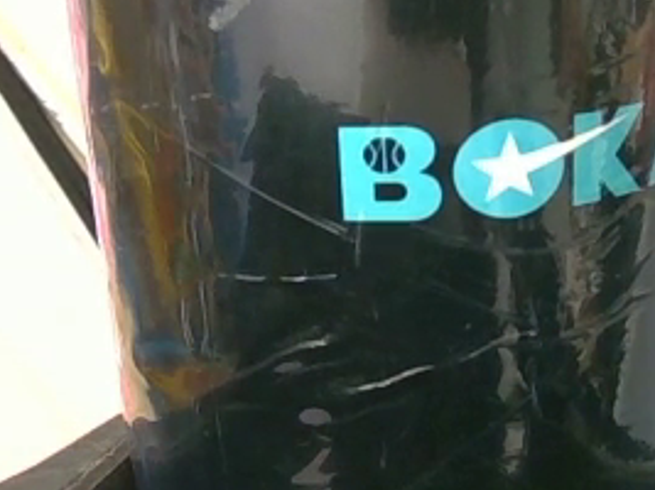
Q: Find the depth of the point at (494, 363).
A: Approximately 8.3 cm
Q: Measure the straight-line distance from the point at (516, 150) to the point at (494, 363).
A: Approximately 1.9 cm
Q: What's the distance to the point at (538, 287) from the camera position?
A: Approximately 8.2 cm
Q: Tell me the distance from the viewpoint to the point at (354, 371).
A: Approximately 8.3 cm
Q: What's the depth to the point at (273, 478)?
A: Approximately 8.9 cm
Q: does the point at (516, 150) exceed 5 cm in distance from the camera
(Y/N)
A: Y
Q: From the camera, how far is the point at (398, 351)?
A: Approximately 8.2 cm
